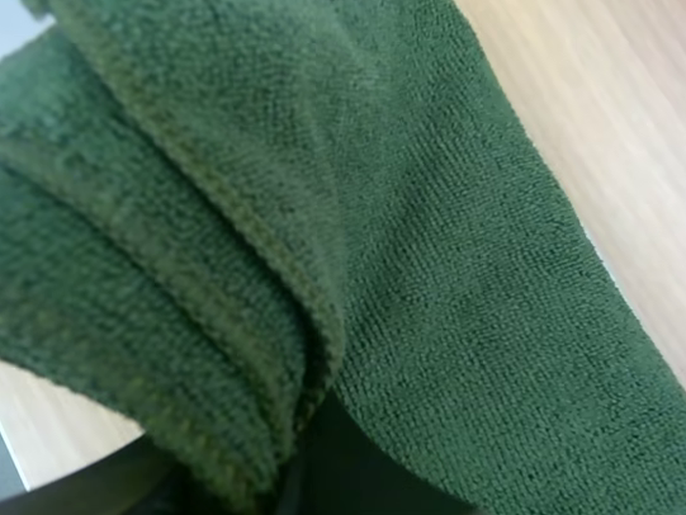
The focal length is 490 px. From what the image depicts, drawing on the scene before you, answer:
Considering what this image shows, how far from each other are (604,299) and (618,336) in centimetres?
1.3

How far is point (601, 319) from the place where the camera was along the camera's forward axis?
0.547 feet

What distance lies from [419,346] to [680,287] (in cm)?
9.8

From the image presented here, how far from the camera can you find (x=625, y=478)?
6.09 inches

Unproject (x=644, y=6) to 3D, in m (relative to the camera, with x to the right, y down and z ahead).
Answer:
(0.110, -0.092, 0.183)

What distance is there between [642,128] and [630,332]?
0.074 metres

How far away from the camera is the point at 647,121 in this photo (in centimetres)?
18.0

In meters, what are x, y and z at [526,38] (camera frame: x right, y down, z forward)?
(0.067, -0.080, 0.183)

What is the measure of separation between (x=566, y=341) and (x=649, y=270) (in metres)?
0.044

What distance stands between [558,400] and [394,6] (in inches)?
5.47

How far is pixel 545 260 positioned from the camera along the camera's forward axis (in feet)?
0.552

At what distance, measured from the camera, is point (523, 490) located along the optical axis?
0.152m

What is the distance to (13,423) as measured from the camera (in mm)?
175

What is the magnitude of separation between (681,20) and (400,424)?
0.176m

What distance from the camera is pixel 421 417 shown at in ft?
0.502

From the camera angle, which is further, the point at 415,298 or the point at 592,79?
the point at 592,79

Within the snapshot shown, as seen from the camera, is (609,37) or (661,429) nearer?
(661,429)

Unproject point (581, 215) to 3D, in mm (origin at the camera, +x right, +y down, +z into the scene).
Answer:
(85, -15, 178)

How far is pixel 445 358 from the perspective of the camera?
159mm

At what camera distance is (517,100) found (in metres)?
0.181

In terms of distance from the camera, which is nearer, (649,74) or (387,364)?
(387,364)
